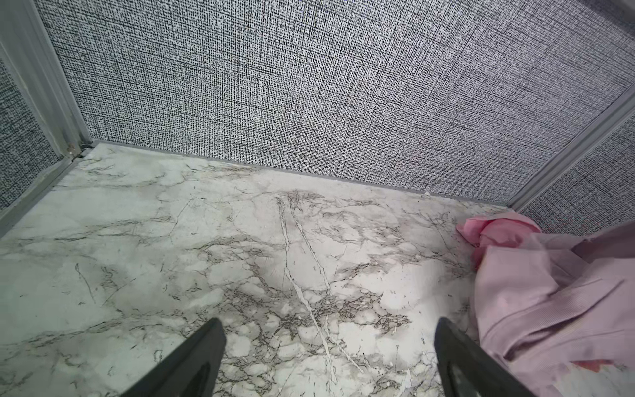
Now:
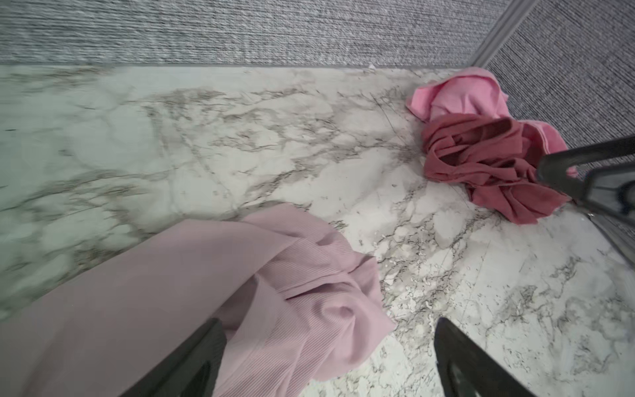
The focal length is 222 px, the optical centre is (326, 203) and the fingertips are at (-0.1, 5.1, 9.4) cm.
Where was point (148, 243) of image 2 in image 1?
[268, 295]
